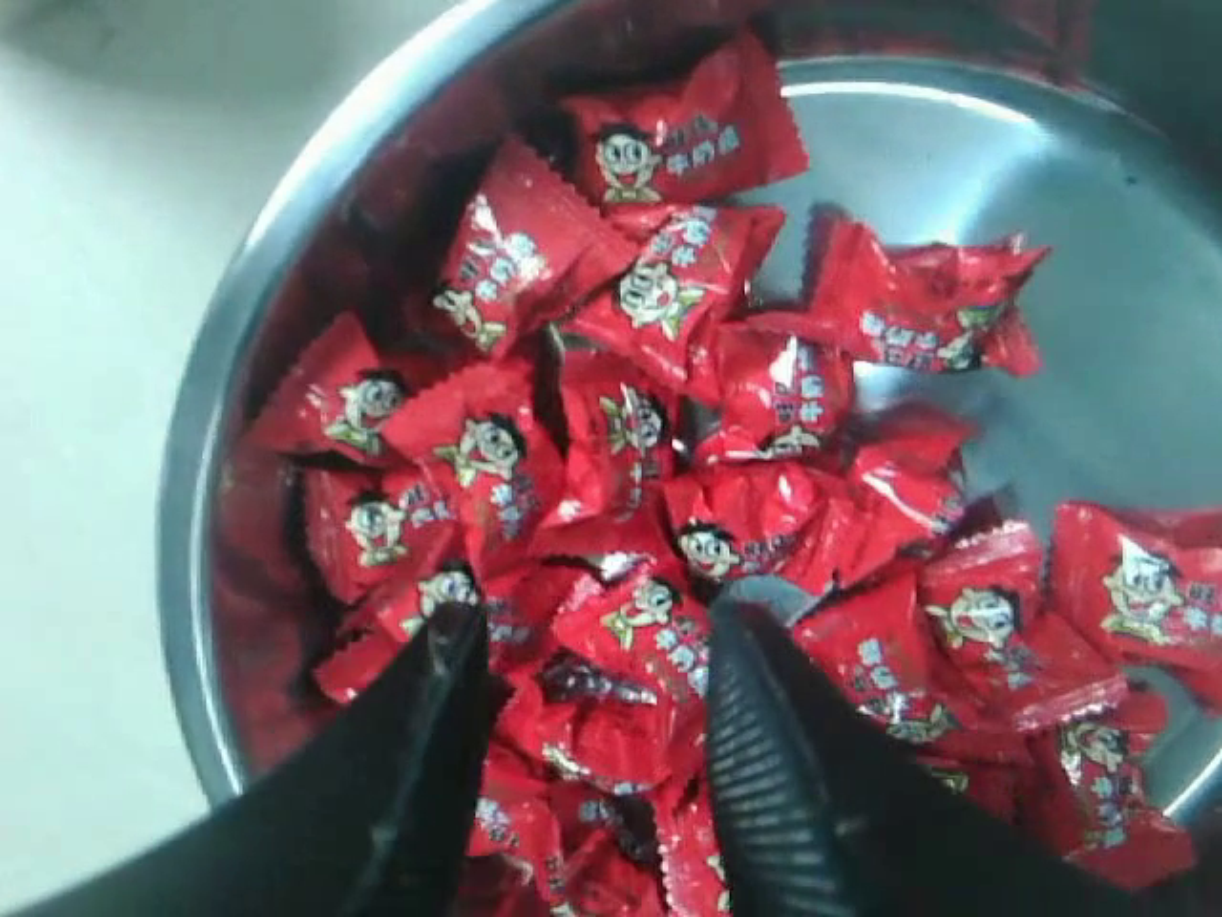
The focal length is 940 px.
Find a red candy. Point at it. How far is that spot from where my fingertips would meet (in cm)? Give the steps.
Where the fingertips would meet: at (603, 670), depth: about 12.0 cm
Red candy: at (711, 134), depth: about 15.8 cm
Forward = object depth - fingertip depth = 15.8 - 12.0 = 3.8 cm
Right of the fingertips: about 1.8 cm
Down from the fingertips: about -8.0 cm
Distance = sqrt(forward^2 + right^2 + down^2) = sqrt(3.8^2 + 1.8^2 + (-8.0)^2) = 9.0 cm
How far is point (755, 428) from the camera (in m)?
0.17
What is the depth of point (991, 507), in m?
0.18
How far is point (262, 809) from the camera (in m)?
0.07
